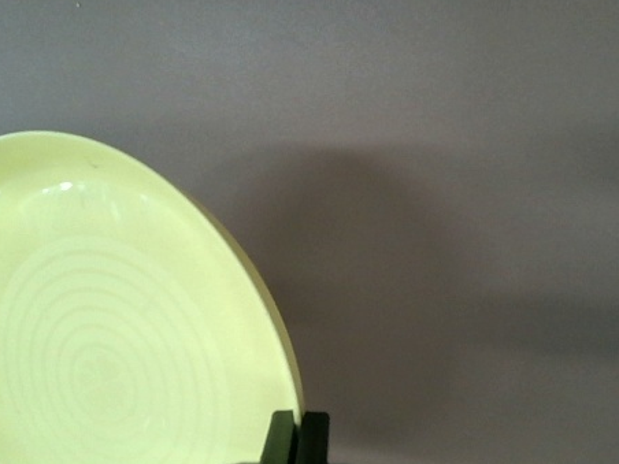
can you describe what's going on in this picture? a pale yellow-green plate with ring patterns sits at the left, partly cut off by the frame, with dark gripper fingers at its lower edge. behind it is a plain grey surface with soft shadows falling across it.
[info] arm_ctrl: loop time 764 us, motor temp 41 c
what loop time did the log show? 764 us
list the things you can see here a plate, dark gripper fingers, a grey surface
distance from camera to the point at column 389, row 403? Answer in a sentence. The depth of the point at column 389, row 403 is 32.0 centimetres.
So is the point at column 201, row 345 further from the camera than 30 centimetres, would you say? no
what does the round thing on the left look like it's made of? smooth, shiny plastic or ceramic
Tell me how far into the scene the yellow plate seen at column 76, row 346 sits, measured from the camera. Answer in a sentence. Measured from the camera, the yellow plate seen at column 76, row 346 is 22.5 centimetres away.
